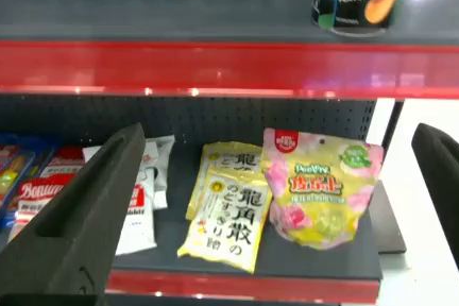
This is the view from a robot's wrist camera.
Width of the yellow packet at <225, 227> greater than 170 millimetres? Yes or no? No
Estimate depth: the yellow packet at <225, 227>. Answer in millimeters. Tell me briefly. Roughly 609 millimetres.
